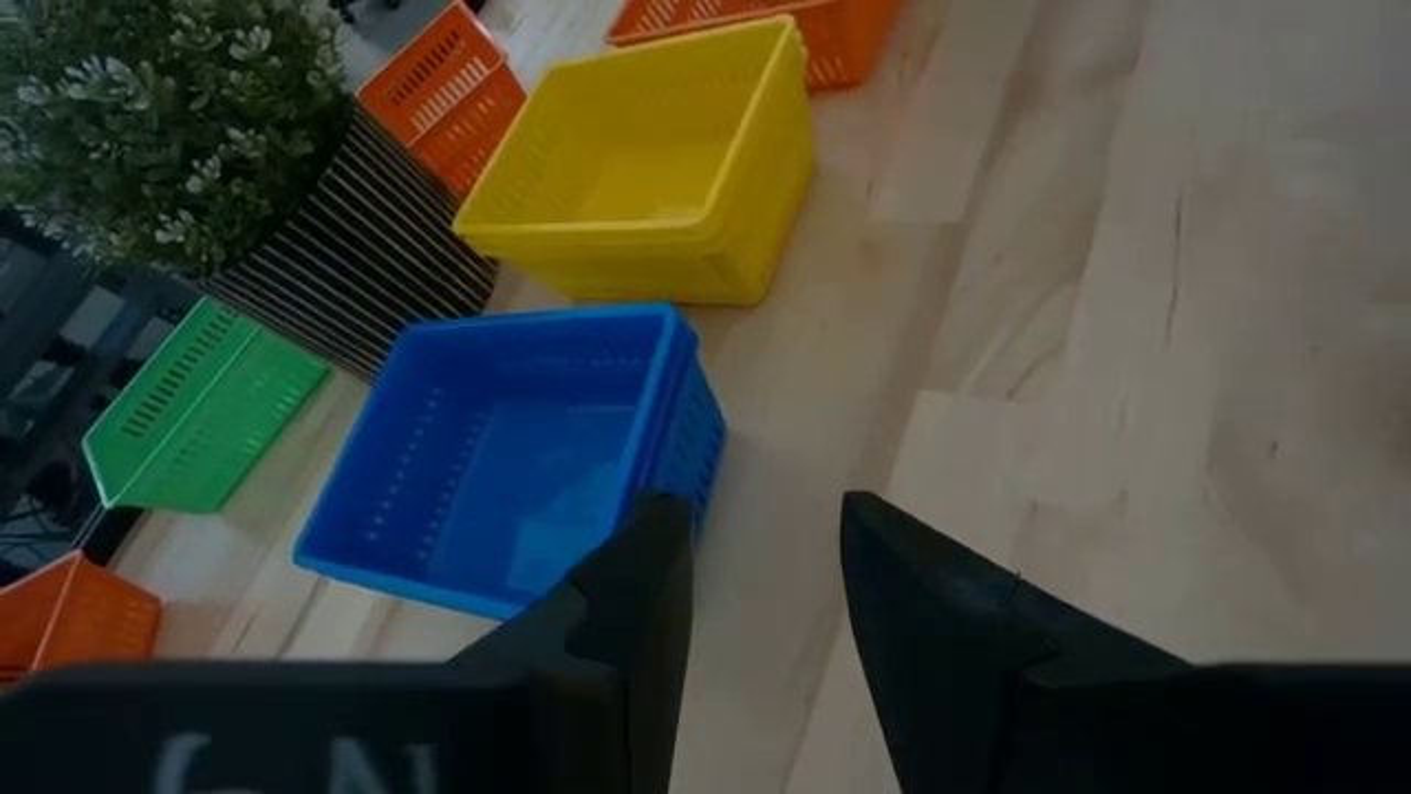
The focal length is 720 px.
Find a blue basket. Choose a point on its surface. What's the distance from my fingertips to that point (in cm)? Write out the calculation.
Where the fingertips would meet: pixel (776, 528), depth ≈ 11.0 cm
Blue basket: pixel (541, 411), depth ≈ 35.0 cm
Ahead = object depth - fingertip depth = 35.0 - 11.0 = 24.0 cm
Right of the fingertips ≈ -9.3 cm
Down from the fingertips ≈ -1.5 cm
Straight-line distance = sqrt(ahead^2 + right^2 + down^2) = sqrt(24.0^2 + (-9.3)^2 + (-1.5)^2) = 25.8 cm
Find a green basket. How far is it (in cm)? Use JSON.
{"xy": [212, 398], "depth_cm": 43.6}
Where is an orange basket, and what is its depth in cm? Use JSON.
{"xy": [464, 113], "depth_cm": 50.0}
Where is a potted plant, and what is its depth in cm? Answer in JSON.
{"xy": [199, 162], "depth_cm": 30.3}
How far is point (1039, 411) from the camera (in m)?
0.260
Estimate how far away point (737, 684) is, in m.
0.260
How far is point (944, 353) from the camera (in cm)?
28.7
